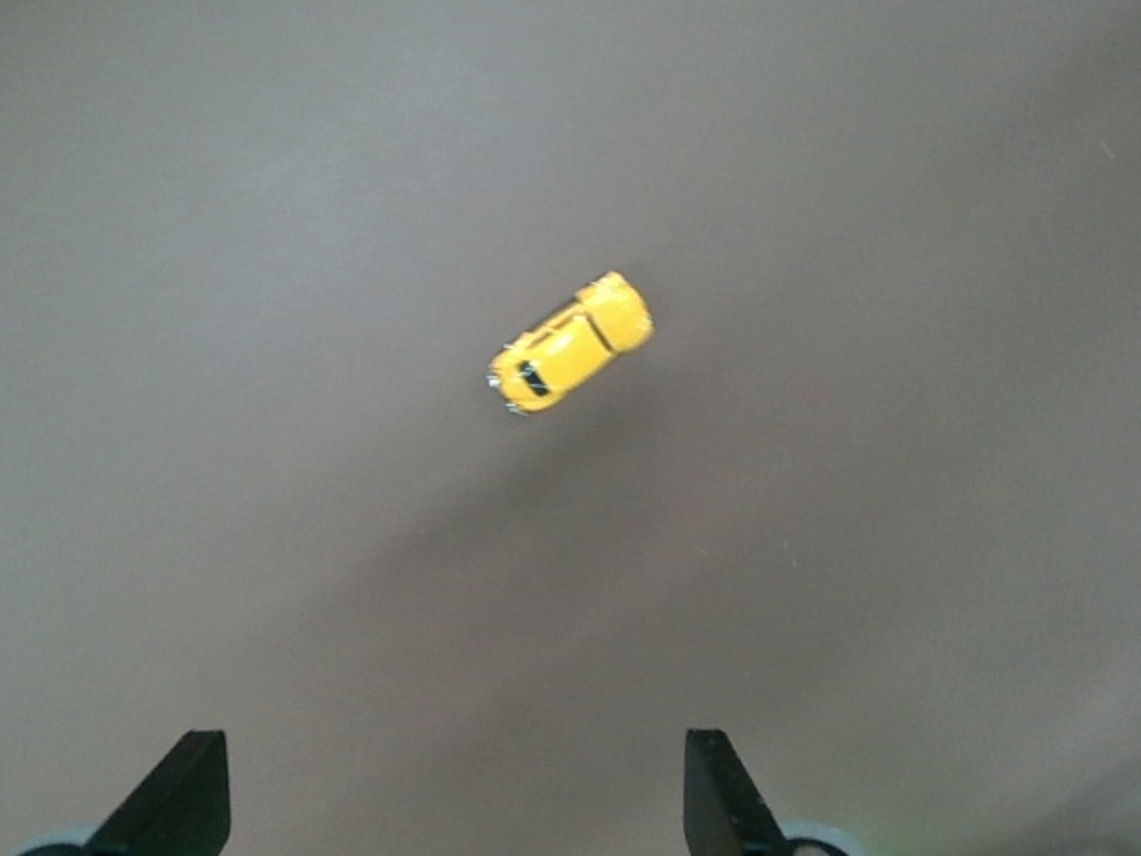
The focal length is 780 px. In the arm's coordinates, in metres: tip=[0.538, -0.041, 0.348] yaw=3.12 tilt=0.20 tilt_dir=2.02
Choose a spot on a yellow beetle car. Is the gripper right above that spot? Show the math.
Yellow beetle car: pixel (556, 355)
Spot straight below the gripper: (440, 405)
Offset right in the image ~ 0.072 m
Offset up in the image ~ 0.036 m
Image right, in the arm's axes = (cos(yaw), sin(yaw)) = (cos(3.12), sin(3.12)) = (-1.000, 0.022)
Image up, in the arm's axes = (-sin(yaw), cos(yaw)) = (-0.022, -1.000)
Move = offset right * image right + offset up * image up = 0.072 * (-1.000, 0.022) + 0.036 * (-0.022, -1.000) = (-0.073, -0.034) m
Goal = tip + move = (0.538, -0.041) + (-0.073, -0.034) = (0.465, -0.075) m
Length of the move = sqrt((-0.073)**2 + (-0.034)**2) = 0.081 m
Lined up (within 0.02 m)? 0.081 >= 0.02, so no
